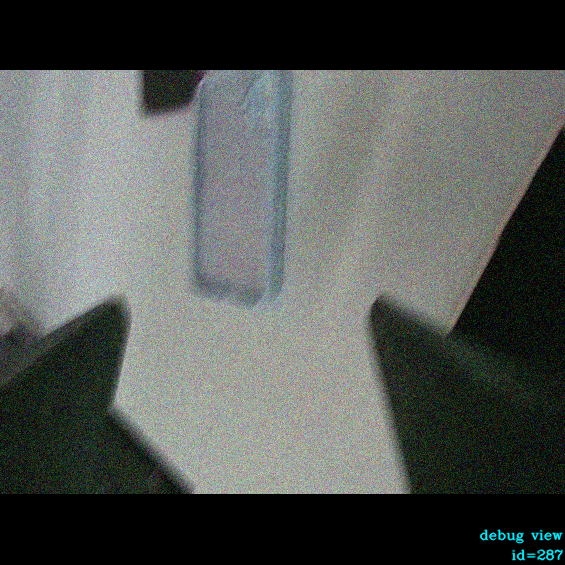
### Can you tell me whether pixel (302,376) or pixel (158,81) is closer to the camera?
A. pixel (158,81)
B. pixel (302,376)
B

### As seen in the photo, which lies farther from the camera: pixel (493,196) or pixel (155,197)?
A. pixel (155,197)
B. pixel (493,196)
A

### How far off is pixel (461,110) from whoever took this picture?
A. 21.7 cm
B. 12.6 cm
A

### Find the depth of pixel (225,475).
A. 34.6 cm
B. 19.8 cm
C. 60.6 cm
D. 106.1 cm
A

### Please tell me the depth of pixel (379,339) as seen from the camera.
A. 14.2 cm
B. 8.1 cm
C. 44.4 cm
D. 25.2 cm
A

